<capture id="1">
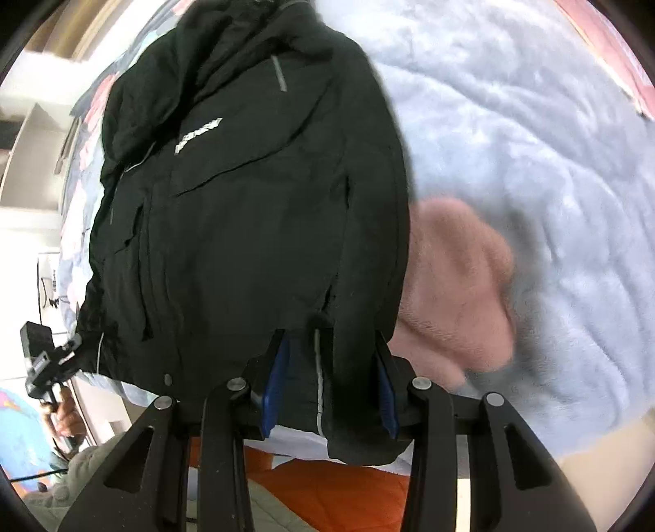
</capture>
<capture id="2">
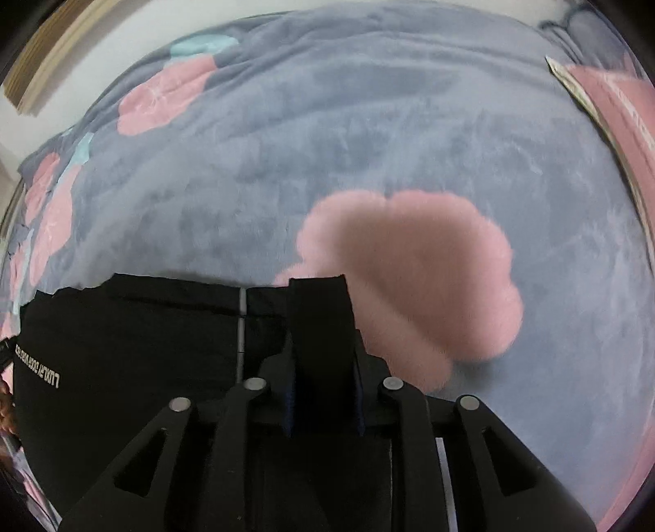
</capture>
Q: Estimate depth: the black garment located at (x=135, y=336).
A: About 6 in
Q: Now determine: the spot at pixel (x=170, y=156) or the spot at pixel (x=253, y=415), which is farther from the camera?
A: The spot at pixel (x=170, y=156)
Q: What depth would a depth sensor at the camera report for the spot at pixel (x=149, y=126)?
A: About 9 in
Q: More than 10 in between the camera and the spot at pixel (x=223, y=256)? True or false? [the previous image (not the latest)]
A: False
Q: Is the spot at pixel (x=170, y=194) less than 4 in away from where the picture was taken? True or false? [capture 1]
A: False
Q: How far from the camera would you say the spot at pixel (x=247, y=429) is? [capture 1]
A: About 3 in
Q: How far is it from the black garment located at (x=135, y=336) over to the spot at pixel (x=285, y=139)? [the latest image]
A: About 7 in
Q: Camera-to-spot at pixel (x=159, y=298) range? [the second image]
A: About 6 in
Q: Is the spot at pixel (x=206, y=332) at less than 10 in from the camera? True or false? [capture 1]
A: True
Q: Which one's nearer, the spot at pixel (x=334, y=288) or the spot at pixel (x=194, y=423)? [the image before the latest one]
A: The spot at pixel (x=194, y=423)
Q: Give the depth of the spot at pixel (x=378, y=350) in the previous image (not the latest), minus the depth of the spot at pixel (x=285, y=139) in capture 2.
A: -3 in
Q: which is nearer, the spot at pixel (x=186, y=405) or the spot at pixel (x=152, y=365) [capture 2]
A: The spot at pixel (x=186, y=405)
